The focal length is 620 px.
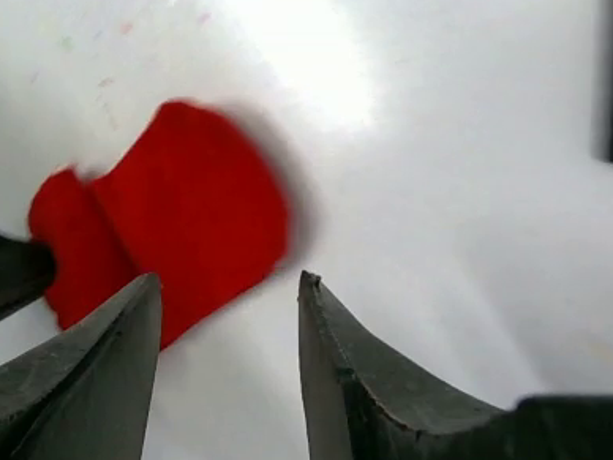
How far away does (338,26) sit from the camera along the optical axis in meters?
0.219

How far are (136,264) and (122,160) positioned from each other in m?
0.047

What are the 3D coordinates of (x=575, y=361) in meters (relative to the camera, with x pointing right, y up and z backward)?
(0.084, -0.041, -0.205)

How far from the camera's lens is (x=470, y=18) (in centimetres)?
19.9

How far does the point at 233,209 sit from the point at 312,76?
59 mm

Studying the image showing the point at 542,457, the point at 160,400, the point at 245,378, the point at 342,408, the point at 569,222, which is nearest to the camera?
the point at 542,457

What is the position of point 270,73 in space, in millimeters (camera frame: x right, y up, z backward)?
(-14, 60, -235)

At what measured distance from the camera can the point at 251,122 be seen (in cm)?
24.3

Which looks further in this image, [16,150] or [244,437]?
[16,150]

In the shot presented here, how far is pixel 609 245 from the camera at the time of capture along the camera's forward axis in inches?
7.63

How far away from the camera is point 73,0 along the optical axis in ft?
0.903

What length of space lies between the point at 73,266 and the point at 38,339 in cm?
8.6

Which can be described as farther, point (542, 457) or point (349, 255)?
point (349, 255)

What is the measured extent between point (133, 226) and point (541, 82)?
0.559ft

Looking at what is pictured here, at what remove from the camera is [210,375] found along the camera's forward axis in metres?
0.278

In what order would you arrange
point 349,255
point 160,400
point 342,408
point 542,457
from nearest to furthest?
point 542,457 < point 342,408 < point 349,255 < point 160,400

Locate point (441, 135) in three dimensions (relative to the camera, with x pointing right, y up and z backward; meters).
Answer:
(0.044, 0.032, -0.210)

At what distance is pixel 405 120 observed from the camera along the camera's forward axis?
0.215 metres

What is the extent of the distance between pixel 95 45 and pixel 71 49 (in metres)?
0.016

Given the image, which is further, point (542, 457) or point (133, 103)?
point (133, 103)

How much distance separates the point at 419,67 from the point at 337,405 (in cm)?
15.3

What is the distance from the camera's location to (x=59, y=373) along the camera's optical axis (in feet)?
0.279

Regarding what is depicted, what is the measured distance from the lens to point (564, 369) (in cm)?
20.7
